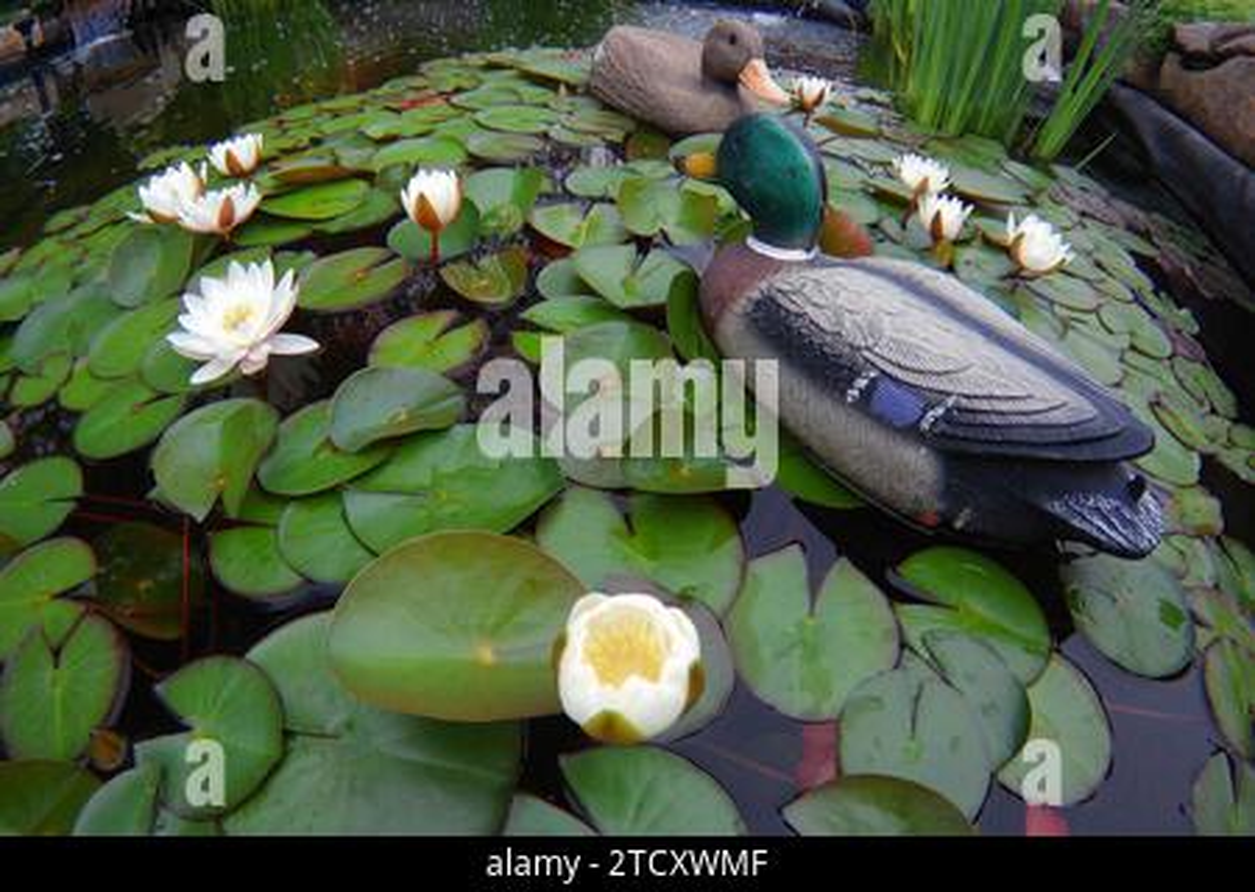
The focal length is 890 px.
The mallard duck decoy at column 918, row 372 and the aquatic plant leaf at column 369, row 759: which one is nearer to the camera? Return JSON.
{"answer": "aquatic plant leaf"}
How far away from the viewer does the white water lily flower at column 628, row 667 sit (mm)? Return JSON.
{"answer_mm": 416}
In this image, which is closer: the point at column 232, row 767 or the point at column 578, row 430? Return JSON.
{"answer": "point at column 232, row 767"}
